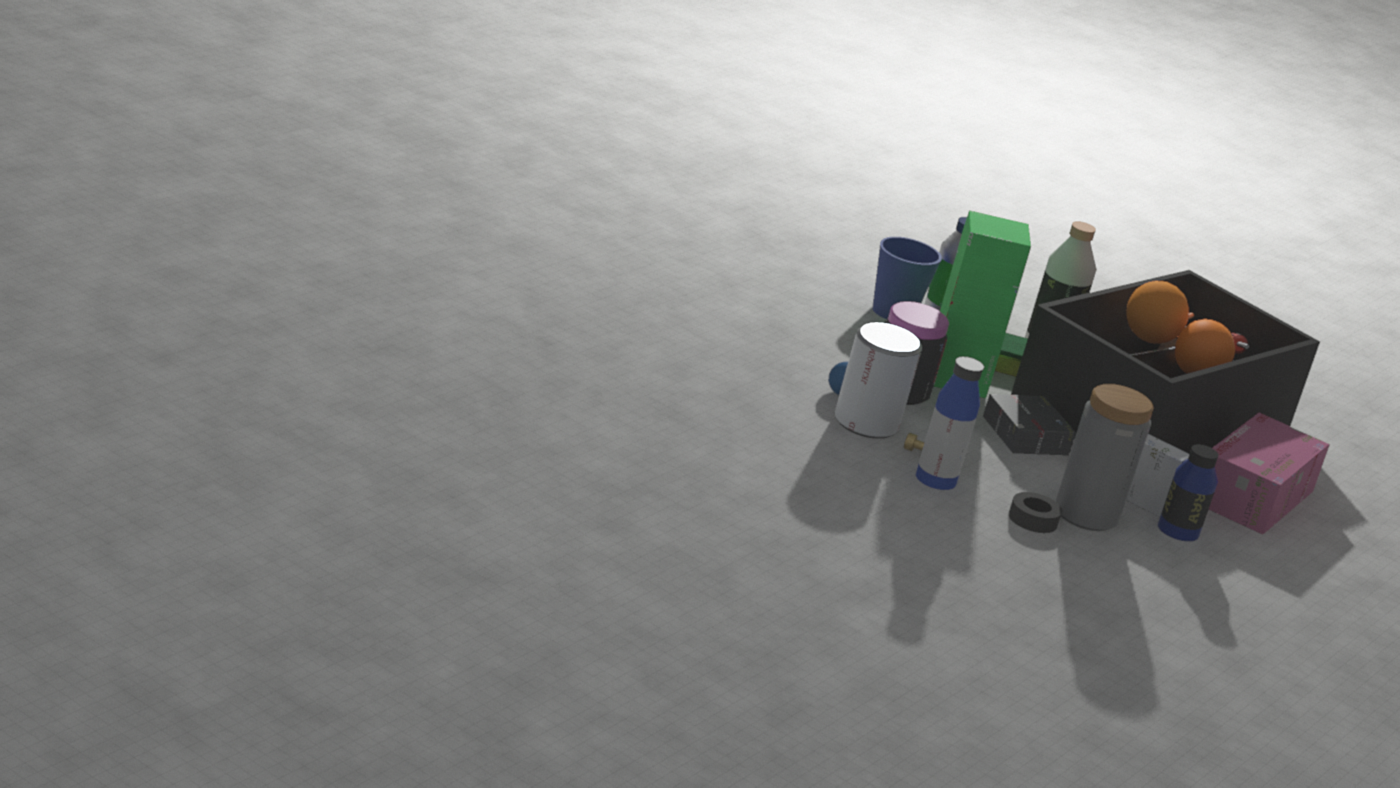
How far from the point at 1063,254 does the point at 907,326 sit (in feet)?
1.012

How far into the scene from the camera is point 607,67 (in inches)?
157.07

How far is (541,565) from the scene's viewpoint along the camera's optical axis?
2706 mm

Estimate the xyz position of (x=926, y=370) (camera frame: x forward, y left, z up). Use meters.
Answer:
(3.188, -0.257, 0.027)

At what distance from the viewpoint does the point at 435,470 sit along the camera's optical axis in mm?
2828

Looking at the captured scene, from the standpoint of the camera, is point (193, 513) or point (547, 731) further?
point (193, 513)

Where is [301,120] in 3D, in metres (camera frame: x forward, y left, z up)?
(3.566, 0.506, 0.347)

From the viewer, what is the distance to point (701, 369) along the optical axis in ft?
10.412

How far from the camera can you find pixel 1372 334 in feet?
12.212

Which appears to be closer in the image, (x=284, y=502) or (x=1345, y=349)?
(x=284, y=502)

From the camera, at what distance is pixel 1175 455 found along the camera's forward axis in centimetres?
307.1

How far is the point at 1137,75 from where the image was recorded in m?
4.500

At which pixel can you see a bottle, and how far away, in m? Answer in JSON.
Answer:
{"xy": [951, 427], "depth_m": 3.004}

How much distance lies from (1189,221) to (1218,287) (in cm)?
55.1

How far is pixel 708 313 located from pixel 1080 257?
1.496 feet

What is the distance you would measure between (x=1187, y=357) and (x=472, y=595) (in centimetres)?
102.7

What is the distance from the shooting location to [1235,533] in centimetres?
310.1
